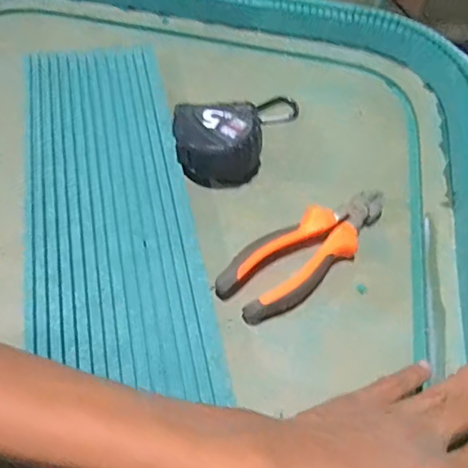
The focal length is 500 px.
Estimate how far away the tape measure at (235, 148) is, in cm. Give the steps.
Opposite edges: (173, 117), (297, 117)
Real size parallel to the image plane ~ 10.9 cm
Size in pixels = 297 - 173 = 124 px
Depth = focal length * real size / size in pixels = 500 * 10.9 / 124 = 44.0 cm
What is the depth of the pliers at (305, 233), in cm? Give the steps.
Opposite edges: (223, 300), (368, 191)
Real size parallel to the image plane ~ 13.7 cm
Size in pixels = sqrt((368 - 223)**2 + (300 - 191)**2) = 181 px
Depth = focal length * real size / size in pixels = 500 * 13.7 / 181 = 37.8 cm
